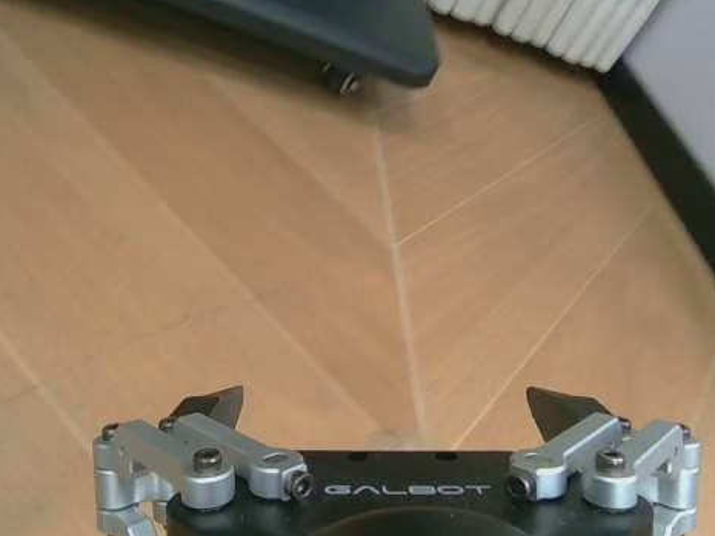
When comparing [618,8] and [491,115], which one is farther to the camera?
[618,8]

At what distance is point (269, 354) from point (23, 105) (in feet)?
0.87

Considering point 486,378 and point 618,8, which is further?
point 618,8

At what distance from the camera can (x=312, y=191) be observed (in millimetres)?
532

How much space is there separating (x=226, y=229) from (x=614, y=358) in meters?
0.39

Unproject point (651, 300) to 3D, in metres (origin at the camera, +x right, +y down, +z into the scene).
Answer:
(0.334, 0.037, 0.681)

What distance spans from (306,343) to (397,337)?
0.08 m

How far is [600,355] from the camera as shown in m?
0.57

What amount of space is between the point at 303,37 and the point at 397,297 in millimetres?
238

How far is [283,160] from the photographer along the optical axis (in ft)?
1.77

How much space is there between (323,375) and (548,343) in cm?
23.9

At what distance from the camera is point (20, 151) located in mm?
420

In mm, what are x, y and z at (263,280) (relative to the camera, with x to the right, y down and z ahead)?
(-69, 9, 443)

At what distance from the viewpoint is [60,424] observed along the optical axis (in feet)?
1.04

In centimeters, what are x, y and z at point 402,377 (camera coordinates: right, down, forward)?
(3.3, 8.1, 44.7)

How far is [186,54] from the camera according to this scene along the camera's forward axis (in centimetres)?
57.5

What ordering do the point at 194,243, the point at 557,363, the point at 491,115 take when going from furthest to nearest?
the point at 491,115, the point at 557,363, the point at 194,243

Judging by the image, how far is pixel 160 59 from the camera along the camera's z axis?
0.55m

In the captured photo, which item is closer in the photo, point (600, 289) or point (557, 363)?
point (557, 363)

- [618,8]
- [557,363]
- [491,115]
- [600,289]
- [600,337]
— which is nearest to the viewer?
[557,363]

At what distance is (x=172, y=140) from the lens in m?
0.49

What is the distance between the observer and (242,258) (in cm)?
44.7

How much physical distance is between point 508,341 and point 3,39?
492 millimetres
